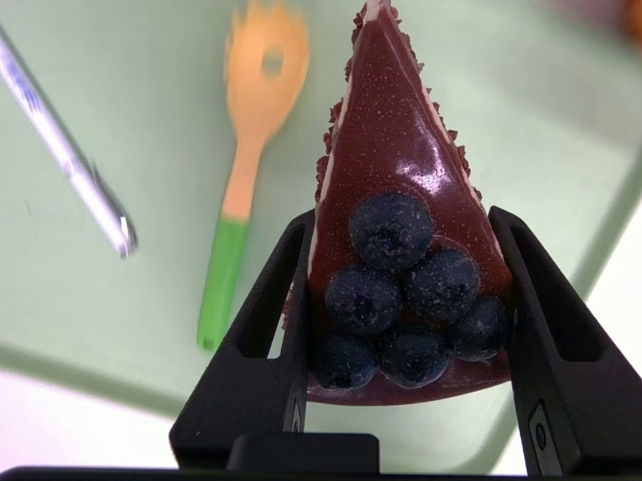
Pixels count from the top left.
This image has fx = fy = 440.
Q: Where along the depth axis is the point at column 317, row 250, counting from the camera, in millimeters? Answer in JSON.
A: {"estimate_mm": 105}
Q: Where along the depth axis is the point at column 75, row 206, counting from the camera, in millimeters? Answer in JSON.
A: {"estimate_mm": 232}
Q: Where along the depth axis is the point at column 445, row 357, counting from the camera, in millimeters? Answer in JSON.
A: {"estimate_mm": 103}
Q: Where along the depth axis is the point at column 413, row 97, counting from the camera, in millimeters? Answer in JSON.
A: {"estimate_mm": 95}
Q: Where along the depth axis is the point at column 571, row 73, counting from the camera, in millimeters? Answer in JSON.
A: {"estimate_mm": 206}
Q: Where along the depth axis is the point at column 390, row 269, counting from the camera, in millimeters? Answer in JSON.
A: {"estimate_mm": 98}
